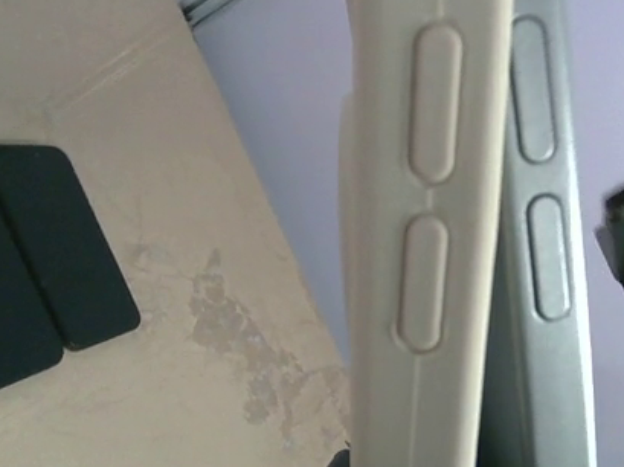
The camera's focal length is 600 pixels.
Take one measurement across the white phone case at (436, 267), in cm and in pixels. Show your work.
Real span ≈ 1.2 cm
Endpoints: (345, 267), (492, 267)
Span in the image = 492 - 345 = 147 px
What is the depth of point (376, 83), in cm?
4.4
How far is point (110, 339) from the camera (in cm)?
42.1
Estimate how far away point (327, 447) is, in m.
0.620
